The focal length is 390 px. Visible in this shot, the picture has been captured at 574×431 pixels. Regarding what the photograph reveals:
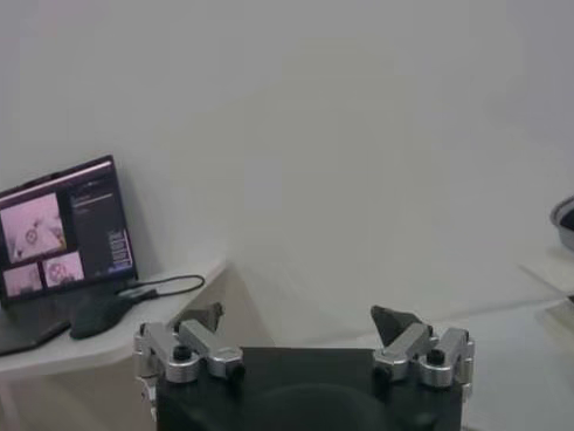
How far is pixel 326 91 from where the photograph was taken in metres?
0.697

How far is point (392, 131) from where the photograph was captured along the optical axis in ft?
2.238

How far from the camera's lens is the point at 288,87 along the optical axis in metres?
0.710

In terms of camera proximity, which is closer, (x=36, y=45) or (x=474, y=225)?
(x=474, y=225)

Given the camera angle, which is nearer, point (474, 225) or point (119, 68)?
point (474, 225)

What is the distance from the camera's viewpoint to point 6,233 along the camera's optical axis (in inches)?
33.32

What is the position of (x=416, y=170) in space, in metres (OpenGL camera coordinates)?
(0.229, 0.079, -0.683)

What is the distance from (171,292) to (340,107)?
43.1 centimetres

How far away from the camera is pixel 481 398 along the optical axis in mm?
489

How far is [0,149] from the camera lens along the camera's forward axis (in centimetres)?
86.0

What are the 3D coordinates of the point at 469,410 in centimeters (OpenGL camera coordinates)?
(22.8, -24.3, -47.8)

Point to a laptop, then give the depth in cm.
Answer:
(54, 241), 81.4 cm

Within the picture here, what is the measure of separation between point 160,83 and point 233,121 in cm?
16.9

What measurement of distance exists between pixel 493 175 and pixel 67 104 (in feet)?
2.798

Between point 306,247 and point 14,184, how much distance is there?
0.686 m

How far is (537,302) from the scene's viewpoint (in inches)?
26.17

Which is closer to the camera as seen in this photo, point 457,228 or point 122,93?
point 457,228

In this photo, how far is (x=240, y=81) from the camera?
2.384ft
